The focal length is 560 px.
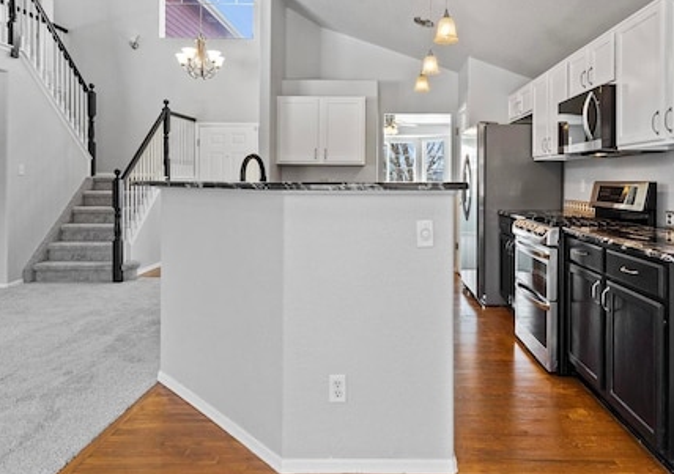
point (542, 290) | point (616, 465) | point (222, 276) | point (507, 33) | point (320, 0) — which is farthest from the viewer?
point (320, 0)

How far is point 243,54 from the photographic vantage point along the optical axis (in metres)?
8.71

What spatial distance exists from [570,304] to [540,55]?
2.98 m

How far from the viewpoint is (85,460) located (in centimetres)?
270

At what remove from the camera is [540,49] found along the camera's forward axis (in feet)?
17.0

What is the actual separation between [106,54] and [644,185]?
8052mm

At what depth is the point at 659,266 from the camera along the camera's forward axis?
7.61 feet

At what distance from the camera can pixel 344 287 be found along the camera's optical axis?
8.05 ft

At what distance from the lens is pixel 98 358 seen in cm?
412

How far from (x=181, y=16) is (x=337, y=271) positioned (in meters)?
7.82

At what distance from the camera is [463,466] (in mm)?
2511

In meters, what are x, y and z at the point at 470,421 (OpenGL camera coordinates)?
(0.70, -0.96, -2.98)

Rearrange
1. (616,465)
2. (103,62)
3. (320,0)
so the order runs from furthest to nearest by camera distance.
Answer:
(103,62) > (320,0) > (616,465)

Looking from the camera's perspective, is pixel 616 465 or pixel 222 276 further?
pixel 222 276

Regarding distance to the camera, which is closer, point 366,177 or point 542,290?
point 542,290

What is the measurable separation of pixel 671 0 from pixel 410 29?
4040 millimetres

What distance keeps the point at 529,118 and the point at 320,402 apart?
4113 millimetres

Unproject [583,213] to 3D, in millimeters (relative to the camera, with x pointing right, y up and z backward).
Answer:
(2186, 209, -4825)

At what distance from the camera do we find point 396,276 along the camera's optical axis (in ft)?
7.97

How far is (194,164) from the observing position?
884 cm

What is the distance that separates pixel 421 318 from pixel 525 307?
6.45 ft

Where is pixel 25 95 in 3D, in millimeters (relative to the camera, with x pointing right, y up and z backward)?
(-3627, 1677, -6829)

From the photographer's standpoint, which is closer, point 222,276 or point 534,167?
point 222,276
